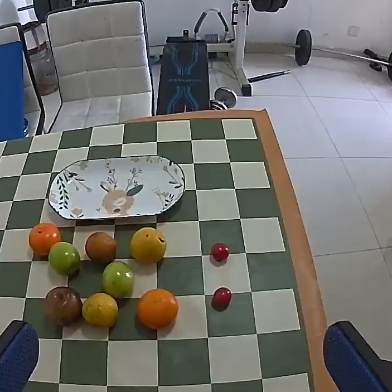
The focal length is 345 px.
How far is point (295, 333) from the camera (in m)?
0.53
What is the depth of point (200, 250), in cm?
62.6
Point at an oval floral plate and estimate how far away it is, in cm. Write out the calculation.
Pixel: (66, 192)
Edge pixels: (49, 196), (185, 183)
Span in pixels = sqrt((185 - 49)^2 + (196 - 183)^2) = 137 px
Actual span ≈ 28.3 cm
Distance = focal length * actual span / span in pixels = 345 * 28.3 / 137 = 71.3 cm
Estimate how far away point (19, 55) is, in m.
1.13
